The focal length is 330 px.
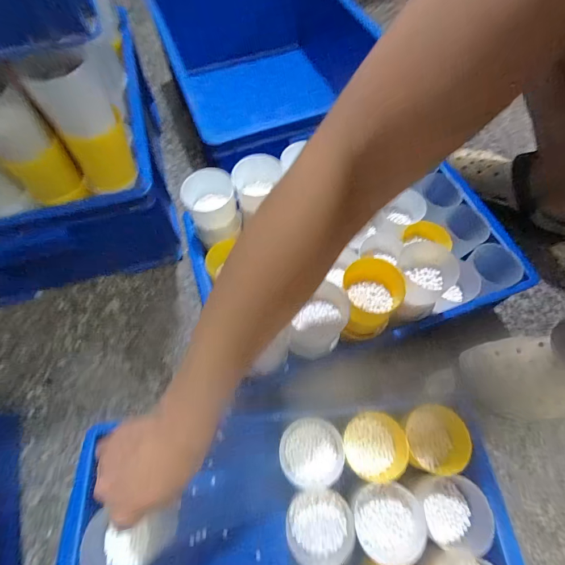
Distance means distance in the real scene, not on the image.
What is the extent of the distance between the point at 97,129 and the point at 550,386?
0.60m

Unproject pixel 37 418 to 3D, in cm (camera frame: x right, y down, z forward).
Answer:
(-32.8, 18.1, 43.8)

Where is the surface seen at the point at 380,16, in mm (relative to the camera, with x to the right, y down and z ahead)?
(265, -717, 885)

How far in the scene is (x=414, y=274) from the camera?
388 mm

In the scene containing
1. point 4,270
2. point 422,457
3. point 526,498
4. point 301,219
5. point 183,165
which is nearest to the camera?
point 301,219

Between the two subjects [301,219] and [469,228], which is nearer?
[301,219]

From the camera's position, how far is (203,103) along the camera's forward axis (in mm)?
806

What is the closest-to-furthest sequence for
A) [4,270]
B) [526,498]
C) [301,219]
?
1. [301,219]
2. [526,498]
3. [4,270]

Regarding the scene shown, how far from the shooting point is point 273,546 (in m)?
0.37

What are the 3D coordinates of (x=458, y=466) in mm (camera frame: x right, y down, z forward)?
(171, 179, 319)

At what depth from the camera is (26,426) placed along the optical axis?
43.3 centimetres

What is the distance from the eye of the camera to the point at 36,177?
14.22 inches

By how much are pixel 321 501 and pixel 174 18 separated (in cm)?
89.5

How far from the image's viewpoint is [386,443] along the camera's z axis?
356 millimetres

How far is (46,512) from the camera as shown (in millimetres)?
394

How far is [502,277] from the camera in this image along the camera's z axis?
1.428ft

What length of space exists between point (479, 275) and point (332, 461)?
0.30m

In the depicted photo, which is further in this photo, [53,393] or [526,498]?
[53,393]

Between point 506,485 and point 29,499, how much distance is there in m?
0.58

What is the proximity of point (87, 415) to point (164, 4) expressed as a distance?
2.545ft

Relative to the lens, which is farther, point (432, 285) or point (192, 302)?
point (192, 302)

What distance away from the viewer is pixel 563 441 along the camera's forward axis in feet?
1.38

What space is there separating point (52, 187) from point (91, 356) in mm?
238
